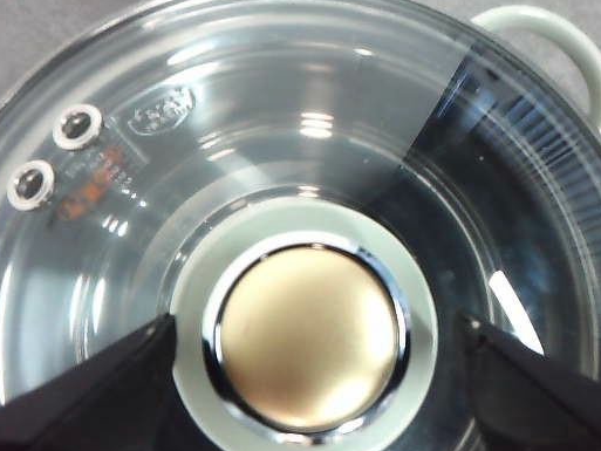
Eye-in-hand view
farther from viewpoint the point at (87, 70) vs the point at (588, 416) ... point at (87, 70)
farther from camera (the point at (69, 227) vs the point at (407, 321)) ... point at (69, 227)
the point at (13, 411) distance from viewpoint (cm) ... 9
camera-to-point at (24, 275) distance (cm) ... 18
the point at (163, 86) depth (from camera) (cm) ... 19
